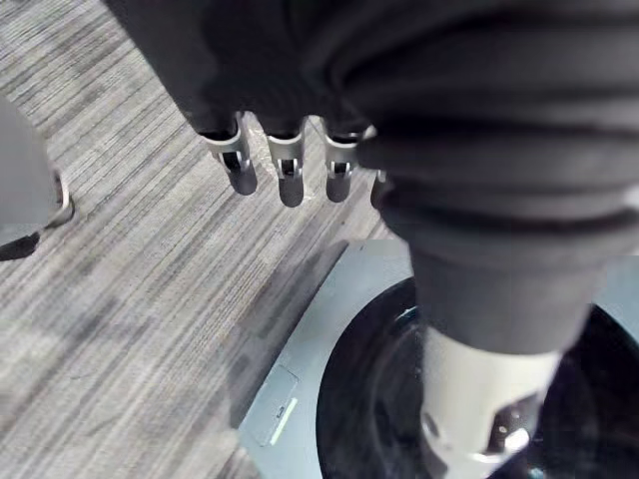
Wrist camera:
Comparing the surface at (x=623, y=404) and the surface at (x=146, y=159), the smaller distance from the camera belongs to the surface at (x=623, y=404).
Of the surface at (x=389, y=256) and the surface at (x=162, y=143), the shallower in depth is the surface at (x=162, y=143).
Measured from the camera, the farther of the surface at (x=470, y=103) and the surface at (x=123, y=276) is the surface at (x=123, y=276).
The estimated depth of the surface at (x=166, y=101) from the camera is 53 centimetres.
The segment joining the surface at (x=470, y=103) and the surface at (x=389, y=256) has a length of 61 centimetres.
